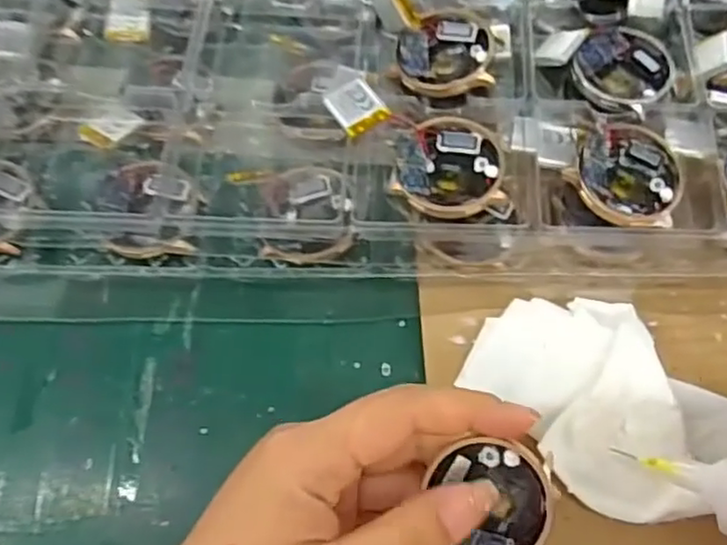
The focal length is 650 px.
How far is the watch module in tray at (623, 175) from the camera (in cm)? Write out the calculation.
Edge pixels: (564, 174), (681, 173)
Actual span: about 4.7 cm
Apparent span = sqrt((681 - 564)^2 + (174 - 173)^2) = 117 px
Distance = focal length * actual span / apparent span = 650 * 4.7 / 117 = 26.1 cm
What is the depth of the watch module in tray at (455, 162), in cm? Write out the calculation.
Edge pixels: (391, 173), (503, 173)
Actual span: about 4.6 cm
Apparent span = 503 - 391 = 112 px
Distance = focal length * actual span / apparent span = 650 * 4.6 / 112 = 26.7 cm
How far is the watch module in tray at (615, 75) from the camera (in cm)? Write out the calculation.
Edge pixels: (569, 69), (675, 69)
Actual span: about 4.7 cm
Apparent span = 675 - 569 = 106 px
Distance = focal length * actual span / apparent span = 650 * 4.7 / 106 = 28.8 cm
